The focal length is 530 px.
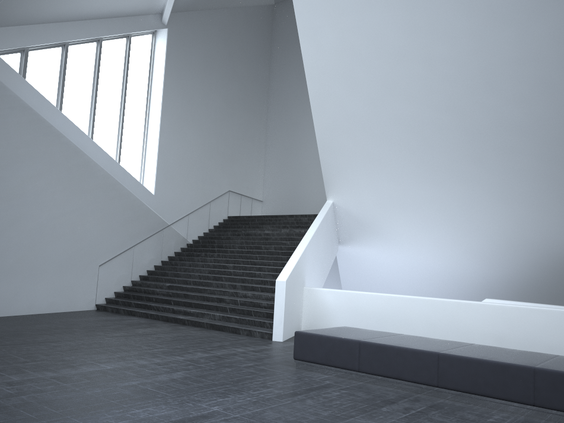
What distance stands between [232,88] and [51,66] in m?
9.35

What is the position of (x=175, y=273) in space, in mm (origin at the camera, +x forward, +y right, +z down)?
(16463, -3326, 1932)

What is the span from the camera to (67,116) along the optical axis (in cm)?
1497

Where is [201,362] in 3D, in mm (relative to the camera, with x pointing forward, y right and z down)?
(8180, -1256, 2345)

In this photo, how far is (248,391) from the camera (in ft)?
21.2

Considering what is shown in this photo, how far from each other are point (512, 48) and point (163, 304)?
10430 mm

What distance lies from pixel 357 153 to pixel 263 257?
440 cm

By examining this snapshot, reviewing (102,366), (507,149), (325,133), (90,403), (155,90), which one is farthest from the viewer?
(155,90)

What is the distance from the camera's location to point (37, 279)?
43.6 ft

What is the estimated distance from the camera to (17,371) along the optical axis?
6831mm

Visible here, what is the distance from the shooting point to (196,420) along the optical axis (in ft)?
16.9

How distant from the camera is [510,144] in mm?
11029

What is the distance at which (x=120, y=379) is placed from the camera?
21.9 feet

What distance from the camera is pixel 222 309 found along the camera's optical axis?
13.0 m

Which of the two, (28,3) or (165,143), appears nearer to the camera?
(28,3)

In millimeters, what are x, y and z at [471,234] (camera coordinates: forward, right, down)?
(13833, 4969, 608)

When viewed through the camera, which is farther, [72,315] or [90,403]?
[72,315]

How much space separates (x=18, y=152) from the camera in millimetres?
12723

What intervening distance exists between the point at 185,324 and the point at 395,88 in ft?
24.5

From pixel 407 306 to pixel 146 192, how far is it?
980 centimetres

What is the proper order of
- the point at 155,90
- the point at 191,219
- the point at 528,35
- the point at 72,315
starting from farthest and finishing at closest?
1. the point at 191,219
2. the point at 155,90
3. the point at 72,315
4. the point at 528,35

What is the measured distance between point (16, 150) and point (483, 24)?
10708mm

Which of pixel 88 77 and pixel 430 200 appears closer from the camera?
pixel 430 200
